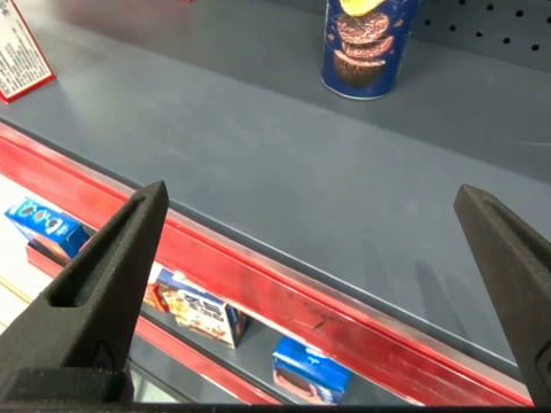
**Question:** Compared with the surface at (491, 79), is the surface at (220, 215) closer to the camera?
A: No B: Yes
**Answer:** B

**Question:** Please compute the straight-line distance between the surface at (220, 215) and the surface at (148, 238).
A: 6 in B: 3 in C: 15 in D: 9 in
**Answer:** A

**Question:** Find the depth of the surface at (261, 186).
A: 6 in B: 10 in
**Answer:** B

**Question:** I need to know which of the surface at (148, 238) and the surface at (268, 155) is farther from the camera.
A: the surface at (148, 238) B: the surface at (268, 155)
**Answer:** B

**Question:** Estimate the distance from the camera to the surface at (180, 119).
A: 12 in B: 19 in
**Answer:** A

